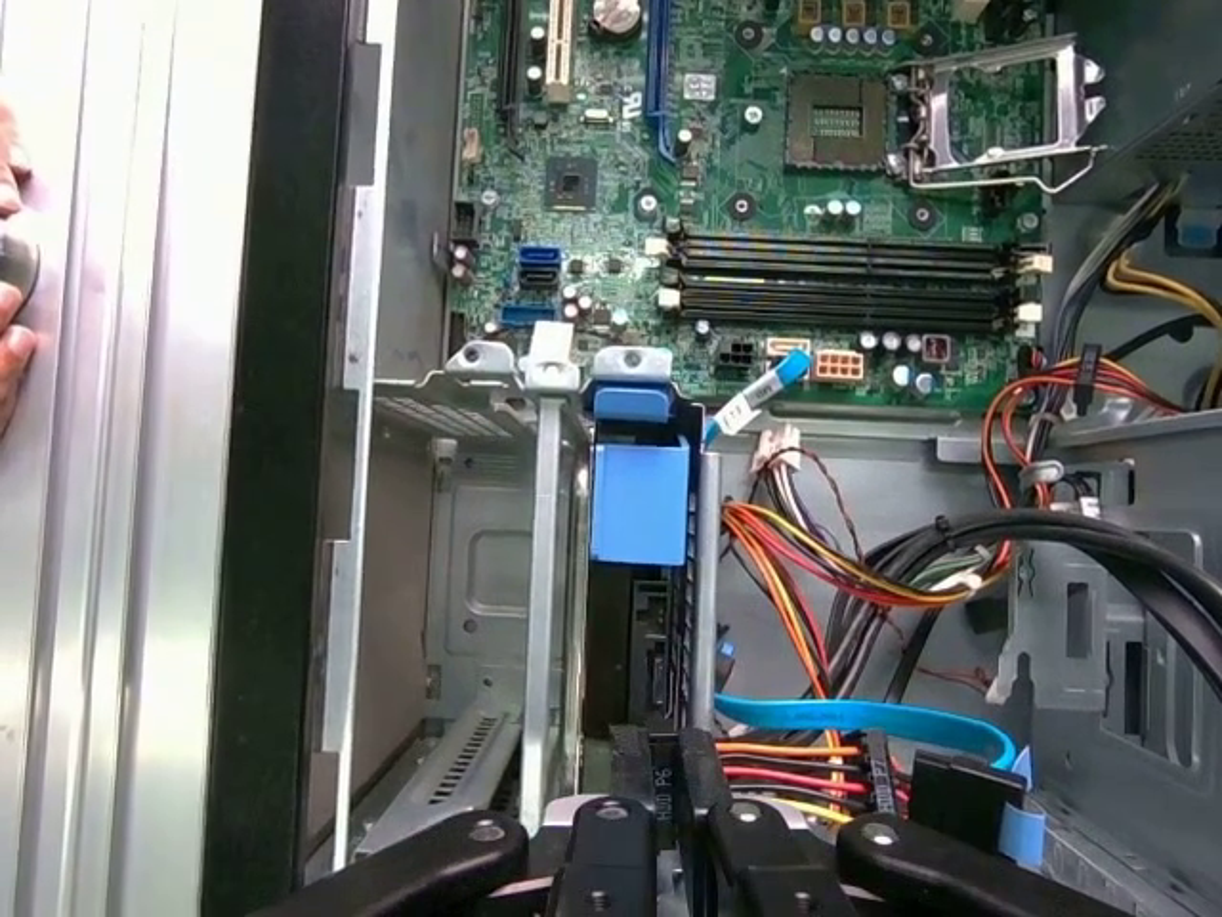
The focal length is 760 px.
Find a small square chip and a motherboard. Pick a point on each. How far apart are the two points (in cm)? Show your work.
Small square chip: at (569, 182), depth ≈ 31.9 cm
Motherboard: at (680, 182), depth ≈ 32.0 cm
Difference in the image plane ≈ 4.7 cm
Depth difference = 32.0 - 31.9 = 0.1 cm
Straight-line distance = √(difference in the image plane² + depth difference²) = √(4.7² + 0.1²) = 4.7 cm
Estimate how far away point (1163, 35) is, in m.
0.260
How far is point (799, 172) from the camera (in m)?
0.319
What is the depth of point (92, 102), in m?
0.343
